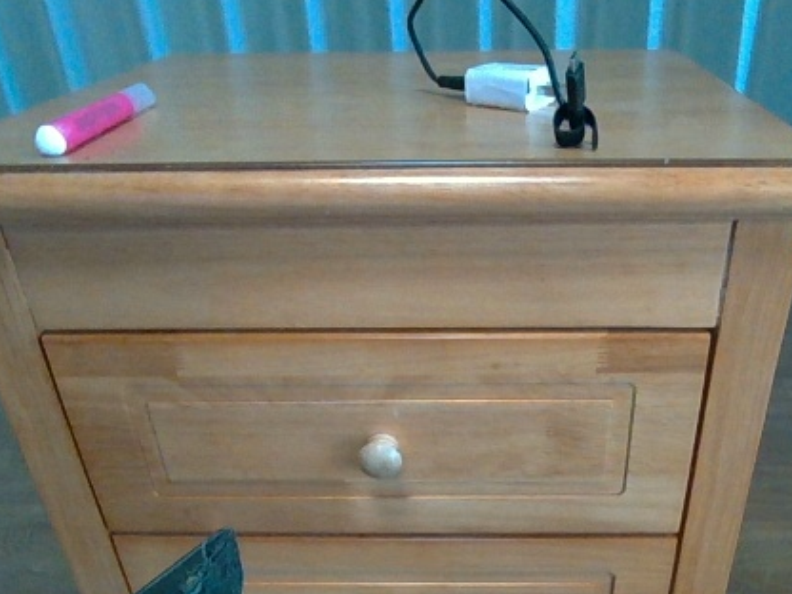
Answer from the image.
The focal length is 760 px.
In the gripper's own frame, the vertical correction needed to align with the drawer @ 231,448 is 195 mm down.
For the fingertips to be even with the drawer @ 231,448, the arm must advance 297 mm.
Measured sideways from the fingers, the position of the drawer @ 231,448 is 157 mm to the left.
